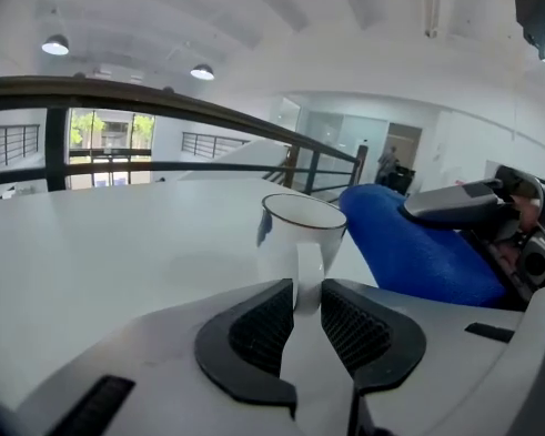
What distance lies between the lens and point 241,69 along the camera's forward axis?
3.856 m

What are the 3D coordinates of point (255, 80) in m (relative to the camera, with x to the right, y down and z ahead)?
(-0.580, -3.569, 3.626)

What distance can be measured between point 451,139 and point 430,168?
1.147 m

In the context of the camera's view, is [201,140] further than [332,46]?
Yes

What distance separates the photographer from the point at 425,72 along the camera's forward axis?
4.593ft

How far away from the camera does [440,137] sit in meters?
1.982

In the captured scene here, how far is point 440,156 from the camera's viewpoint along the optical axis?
1.846m

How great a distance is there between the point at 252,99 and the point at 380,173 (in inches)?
163.05

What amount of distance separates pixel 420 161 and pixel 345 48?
3280 millimetres

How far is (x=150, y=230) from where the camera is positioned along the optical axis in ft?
0.847

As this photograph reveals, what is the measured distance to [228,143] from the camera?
5097 mm

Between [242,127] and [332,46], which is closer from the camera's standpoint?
[242,127]

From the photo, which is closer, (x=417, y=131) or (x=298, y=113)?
(x=417, y=131)

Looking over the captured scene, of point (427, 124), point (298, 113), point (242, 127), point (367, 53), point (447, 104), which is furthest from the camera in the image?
point (298, 113)

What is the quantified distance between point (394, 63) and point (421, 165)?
8.767 feet

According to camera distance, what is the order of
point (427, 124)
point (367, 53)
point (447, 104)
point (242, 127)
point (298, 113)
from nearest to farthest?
point (242, 127) → point (447, 104) → point (367, 53) → point (427, 124) → point (298, 113)

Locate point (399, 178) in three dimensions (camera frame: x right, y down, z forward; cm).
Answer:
(266.0, -81.7, 286.6)

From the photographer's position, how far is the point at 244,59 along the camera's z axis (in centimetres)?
370.5

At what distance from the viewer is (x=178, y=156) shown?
7034 millimetres

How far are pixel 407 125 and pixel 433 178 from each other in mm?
2291

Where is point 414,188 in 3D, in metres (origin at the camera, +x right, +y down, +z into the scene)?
(3.604, -0.709, 3.314)

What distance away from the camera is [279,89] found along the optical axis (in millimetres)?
3263

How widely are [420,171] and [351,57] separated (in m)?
3.217
